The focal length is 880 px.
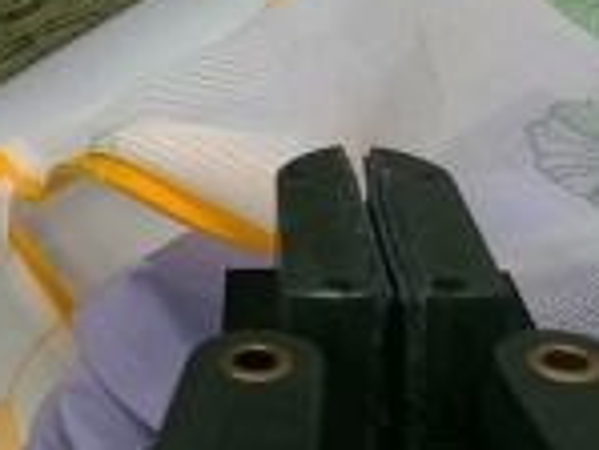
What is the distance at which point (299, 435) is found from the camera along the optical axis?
63mm

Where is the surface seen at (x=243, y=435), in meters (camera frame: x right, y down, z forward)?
(-0.004, 0.015, 0.063)

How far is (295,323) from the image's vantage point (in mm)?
80

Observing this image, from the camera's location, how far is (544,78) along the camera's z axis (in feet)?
0.93

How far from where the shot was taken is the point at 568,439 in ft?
0.20

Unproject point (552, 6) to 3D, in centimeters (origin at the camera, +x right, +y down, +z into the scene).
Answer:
(8.6, -7.5, 29.4)

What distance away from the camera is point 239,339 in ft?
0.24

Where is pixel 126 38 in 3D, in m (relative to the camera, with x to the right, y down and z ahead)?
(-0.067, -0.073, 0.333)

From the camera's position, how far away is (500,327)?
0.260 ft

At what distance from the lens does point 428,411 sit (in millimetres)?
79

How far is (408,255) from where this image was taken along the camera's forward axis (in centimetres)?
8.7

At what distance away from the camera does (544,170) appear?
262mm

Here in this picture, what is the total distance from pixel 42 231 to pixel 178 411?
211mm
